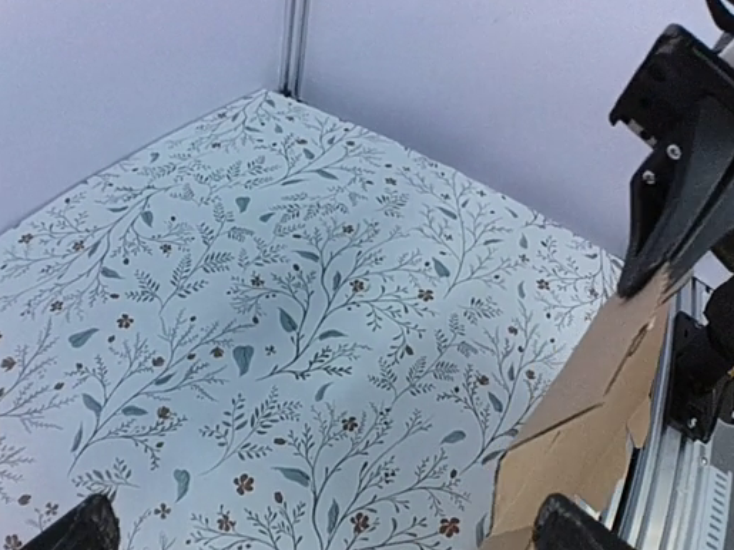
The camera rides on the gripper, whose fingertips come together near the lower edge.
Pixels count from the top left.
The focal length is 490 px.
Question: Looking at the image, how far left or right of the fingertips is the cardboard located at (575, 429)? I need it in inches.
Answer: right by 3.0 inches

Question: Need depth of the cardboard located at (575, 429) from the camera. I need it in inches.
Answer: 5.1 inches

